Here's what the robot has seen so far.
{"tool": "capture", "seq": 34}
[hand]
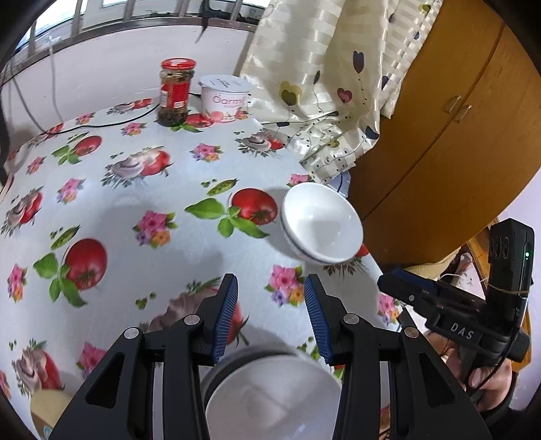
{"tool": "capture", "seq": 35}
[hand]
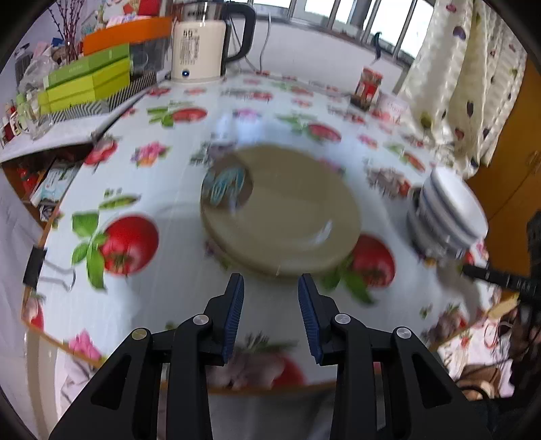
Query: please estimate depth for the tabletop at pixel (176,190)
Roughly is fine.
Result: 0.21 m
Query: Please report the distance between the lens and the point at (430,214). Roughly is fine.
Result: 0.18 m
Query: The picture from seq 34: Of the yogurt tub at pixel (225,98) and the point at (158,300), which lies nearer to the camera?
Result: the point at (158,300)
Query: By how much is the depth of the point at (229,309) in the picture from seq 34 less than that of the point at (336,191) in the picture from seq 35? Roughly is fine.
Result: 0.11 m
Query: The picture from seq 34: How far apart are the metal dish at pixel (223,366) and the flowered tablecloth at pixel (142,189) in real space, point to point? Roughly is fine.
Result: 0.25 m
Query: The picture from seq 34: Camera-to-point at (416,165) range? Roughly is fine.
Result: 0.69 m
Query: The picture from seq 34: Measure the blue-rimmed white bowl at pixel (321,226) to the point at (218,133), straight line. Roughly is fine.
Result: 0.27 m
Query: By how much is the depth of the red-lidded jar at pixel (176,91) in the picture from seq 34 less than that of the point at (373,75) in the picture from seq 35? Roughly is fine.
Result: 0.13 m
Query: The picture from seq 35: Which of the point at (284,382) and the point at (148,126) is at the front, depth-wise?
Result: the point at (284,382)
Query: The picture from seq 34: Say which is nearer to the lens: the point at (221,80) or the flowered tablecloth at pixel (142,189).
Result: the flowered tablecloth at pixel (142,189)
